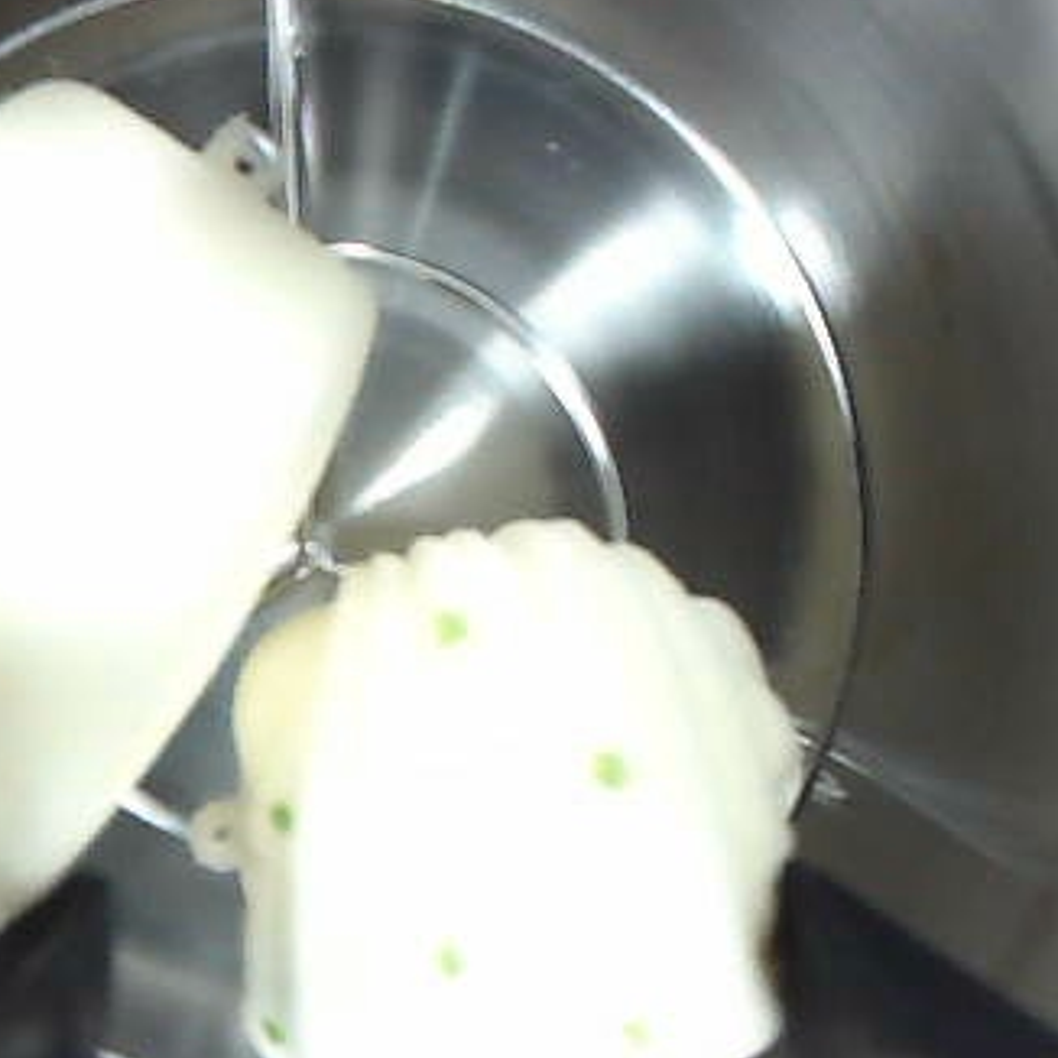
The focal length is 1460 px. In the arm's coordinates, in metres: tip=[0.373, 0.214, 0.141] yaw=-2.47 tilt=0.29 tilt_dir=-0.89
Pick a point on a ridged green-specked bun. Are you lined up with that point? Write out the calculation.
Ridged green-specked bun: pixel (514, 861)
Spot straight below the gripper: (453, 918)
Error right in the picture ≈ 0.005 m
Error up in the picture ≈ 0.009 m
Picture right, in the arm's axes = (cos(yaw), sin(yaw)) = (cos(-2.47), sin(-2.47)) = (-0.783, -0.622)
Picture up, in the arm's axes = (-sin(yaw), cos(yaw)) = (0.622, -0.783)
Move = error right × picture right + error up × picture up = 0.005 × (-0.783, -0.622) + 0.009 × (0.622, -0.783) = (0.002, -0.010) m
Target = tip + move = (0.373, 0.214) + (0.002, -0.010) = (0.375, 0.204) m
Distance to move = √(0.002² + (-0.010)²) = 0.010 m
Lined up (within 0.02 m)? 0.010 < 0.02, so yes
